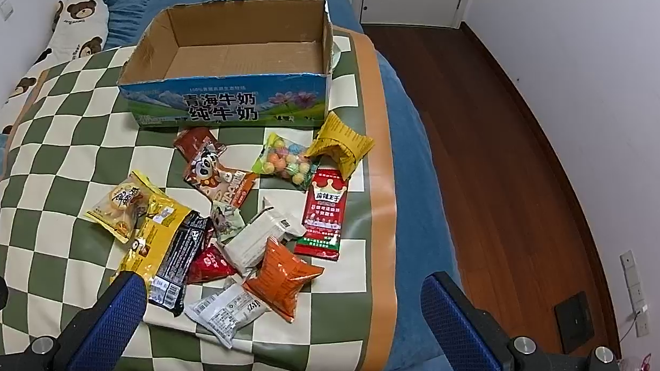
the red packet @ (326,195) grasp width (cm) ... 7
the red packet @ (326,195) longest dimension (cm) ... 16
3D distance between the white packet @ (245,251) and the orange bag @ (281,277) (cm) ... 8
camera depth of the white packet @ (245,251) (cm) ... 53
